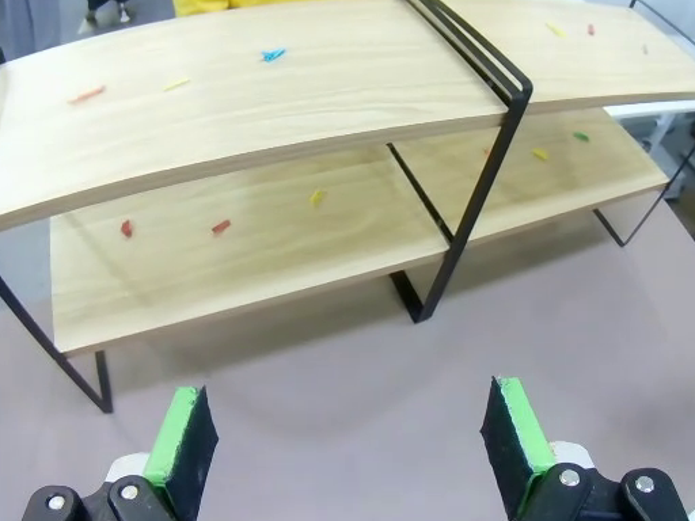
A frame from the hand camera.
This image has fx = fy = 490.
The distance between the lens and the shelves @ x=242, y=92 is 340 millimetres.
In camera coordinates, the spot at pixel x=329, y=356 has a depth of 579 millimetres.
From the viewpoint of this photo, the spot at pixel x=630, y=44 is 503 millimetres away.
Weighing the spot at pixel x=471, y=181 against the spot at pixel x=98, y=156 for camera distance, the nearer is the spot at pixel x=98, y=156.
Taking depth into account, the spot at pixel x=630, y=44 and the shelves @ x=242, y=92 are 483 millimetres apart.
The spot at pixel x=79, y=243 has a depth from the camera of 429 millimetres.
